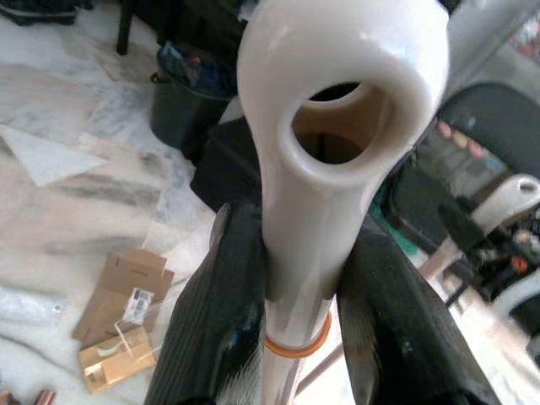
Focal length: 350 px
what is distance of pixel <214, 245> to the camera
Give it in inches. 3.0
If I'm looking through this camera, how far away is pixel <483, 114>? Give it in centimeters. 96.5
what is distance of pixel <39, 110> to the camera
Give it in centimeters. 102.3
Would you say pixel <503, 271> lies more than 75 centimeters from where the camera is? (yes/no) No
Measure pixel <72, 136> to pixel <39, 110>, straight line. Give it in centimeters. 12.5
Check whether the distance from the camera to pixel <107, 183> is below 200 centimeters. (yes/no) Yes
